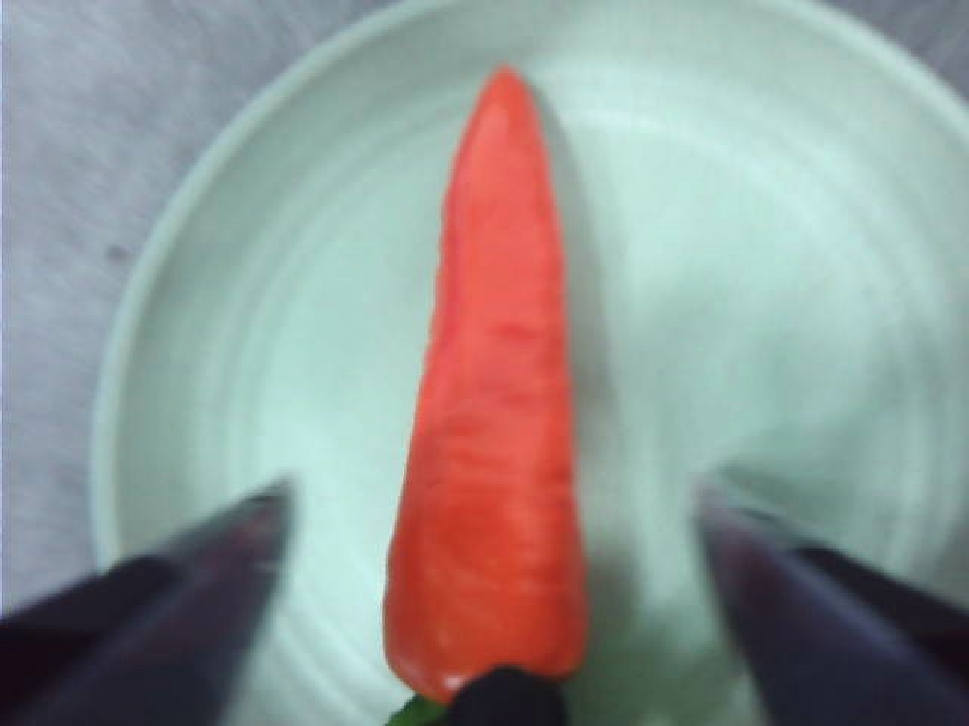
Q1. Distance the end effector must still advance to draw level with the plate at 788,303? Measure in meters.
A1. That'd be 0.031 meters.

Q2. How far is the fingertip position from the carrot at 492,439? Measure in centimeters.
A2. About 1.5 centimeters from the carrot at 492,439.

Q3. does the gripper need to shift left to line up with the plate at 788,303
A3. No

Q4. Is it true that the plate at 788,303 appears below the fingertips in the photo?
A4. No.

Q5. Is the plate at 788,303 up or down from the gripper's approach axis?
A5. It's up in the gripper's frame.

